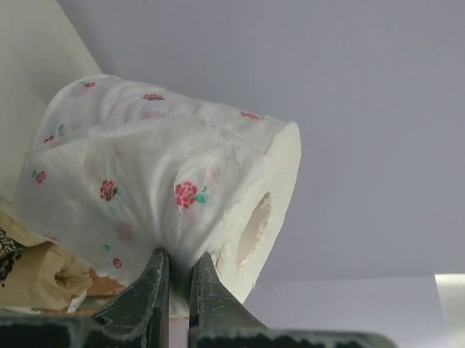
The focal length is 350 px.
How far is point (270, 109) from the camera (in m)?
0.452
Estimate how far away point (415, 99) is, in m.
0.420
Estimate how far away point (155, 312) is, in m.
0.081
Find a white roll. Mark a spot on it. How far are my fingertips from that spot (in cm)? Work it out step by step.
Where the fingertips would meet: at (204, 260), depth ≈ 14.9 cm
White roll: at (137, 168), depth ≈ 13.5 cm
Ahead = object depth − fingertip depth = 13.5 − 14.9 = -1.4 cm
Right of the fingertips ≈ -2.6 cm
Down from the fingertips ≈ -3.7 cm
Total distance = √(ahead² + right² + down²) = √((-1.4)² + (-2.6)² + (-3.7)²) = 4.7 cm
